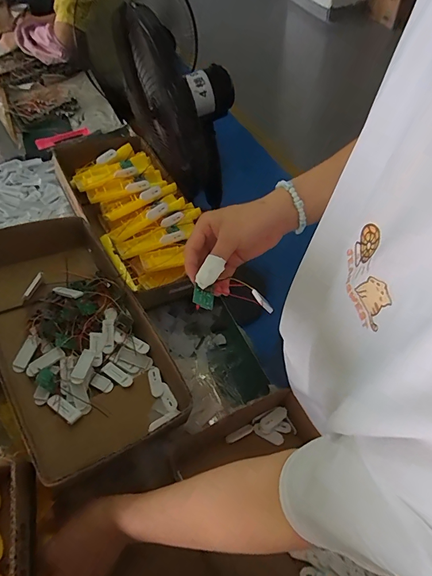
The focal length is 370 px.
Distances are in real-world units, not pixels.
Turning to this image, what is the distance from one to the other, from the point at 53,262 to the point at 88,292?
0.097 meters

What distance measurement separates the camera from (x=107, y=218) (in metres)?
0.734

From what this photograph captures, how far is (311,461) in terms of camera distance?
256 millimetres

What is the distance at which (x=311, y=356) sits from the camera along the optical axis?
0.372 metres

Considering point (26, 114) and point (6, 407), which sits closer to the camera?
point (6, 407)

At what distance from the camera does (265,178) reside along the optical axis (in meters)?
1.882

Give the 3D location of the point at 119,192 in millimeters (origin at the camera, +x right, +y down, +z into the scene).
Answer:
(-203, -201, 772)

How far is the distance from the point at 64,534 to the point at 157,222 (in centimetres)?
52.5

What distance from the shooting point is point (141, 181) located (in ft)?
2.533

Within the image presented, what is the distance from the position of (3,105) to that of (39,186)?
0.576 meters

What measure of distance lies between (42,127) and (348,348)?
1251 mm

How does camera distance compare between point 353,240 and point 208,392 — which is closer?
point 353,240

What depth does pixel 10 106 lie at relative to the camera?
1.257m

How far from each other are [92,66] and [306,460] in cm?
156.1

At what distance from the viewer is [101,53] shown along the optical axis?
55.19 inches

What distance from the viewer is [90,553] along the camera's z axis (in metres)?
0.437

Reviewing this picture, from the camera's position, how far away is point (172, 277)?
0.696 m

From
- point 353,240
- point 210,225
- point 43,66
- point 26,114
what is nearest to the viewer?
point 353,240

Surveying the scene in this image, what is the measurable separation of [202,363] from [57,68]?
4.397ft

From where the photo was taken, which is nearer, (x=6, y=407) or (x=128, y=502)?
(x=128, y=502)

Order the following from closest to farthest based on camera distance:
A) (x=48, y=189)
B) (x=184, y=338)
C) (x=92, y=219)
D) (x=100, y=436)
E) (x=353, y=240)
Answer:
(x=353, y=240) < (x=100, y=436) < (x=184, y=338) < (x=92, y=219) < (x=48, y=189)

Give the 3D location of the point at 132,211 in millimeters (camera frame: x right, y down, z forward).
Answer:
(-168, -155, 745)

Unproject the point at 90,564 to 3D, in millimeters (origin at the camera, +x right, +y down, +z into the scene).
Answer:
(-149, 327, 436)
